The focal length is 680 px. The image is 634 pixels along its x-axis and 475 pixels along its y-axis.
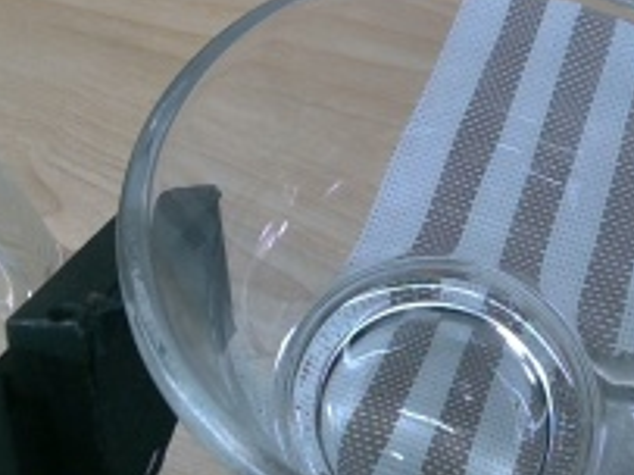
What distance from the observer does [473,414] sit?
135mm

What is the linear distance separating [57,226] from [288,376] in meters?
0.084

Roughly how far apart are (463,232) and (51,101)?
0.130 metres

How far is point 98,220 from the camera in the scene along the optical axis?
7.23 inches

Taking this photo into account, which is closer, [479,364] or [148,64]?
[479,364]

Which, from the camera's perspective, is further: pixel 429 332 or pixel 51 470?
pixel 429 332

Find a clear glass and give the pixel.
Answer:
(441, 410)

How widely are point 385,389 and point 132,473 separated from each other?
70mm

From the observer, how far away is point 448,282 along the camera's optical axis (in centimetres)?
14.6

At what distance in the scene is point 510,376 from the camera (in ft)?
0.454

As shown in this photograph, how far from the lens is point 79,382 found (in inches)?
2.80

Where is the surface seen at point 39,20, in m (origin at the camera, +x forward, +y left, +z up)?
(0.218, 0.087, 0.069)

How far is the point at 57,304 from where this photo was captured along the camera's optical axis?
7.3 centimetres

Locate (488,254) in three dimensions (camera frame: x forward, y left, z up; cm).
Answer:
(14.2, -3.7, -0.4)

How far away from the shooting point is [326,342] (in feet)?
0.464

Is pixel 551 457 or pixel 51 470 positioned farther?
pixel 551 457

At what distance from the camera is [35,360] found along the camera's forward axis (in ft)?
0.234

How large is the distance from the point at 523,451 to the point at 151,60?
0.151 meters
